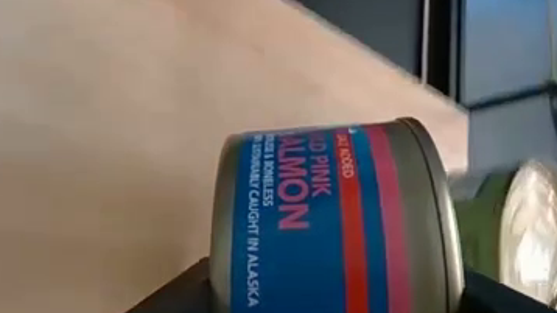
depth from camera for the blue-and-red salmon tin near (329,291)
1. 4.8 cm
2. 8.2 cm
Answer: 2. 8.2 cm
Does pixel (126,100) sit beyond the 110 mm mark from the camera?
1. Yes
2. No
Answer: 1. Yes
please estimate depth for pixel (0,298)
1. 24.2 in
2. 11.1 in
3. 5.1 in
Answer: 3. 5.1 in
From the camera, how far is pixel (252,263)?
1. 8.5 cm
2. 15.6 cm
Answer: 1. 8.5 cm
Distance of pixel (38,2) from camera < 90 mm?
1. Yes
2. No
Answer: 2. No
